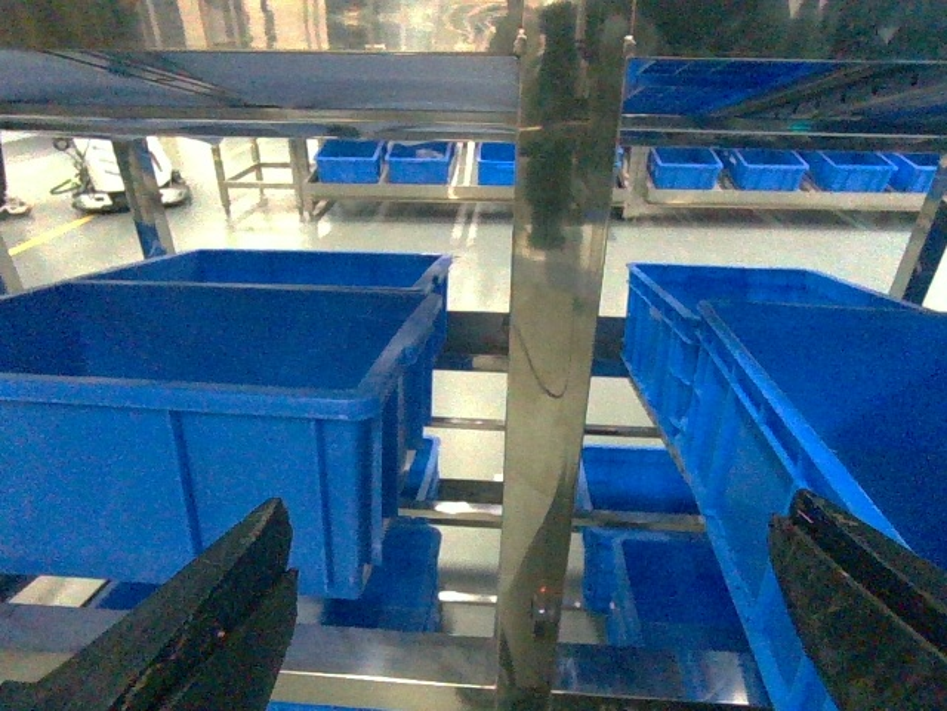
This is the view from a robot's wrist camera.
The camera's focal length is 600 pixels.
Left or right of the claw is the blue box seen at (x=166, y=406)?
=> left
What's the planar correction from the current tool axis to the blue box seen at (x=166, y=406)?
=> 21.3 cm to the left, 14.6 cm down
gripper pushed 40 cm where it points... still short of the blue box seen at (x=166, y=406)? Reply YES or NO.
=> NO
